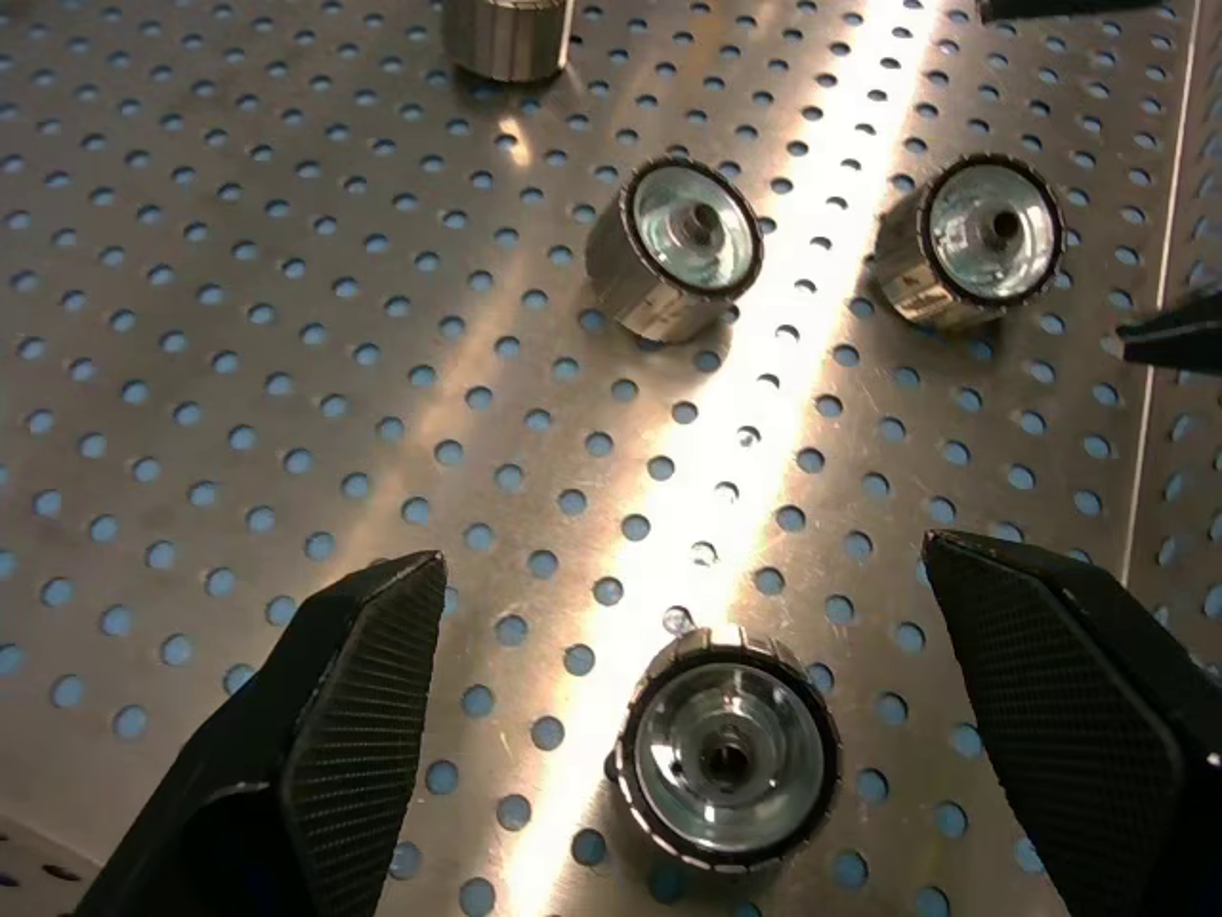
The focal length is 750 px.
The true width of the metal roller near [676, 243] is 1.7 in.
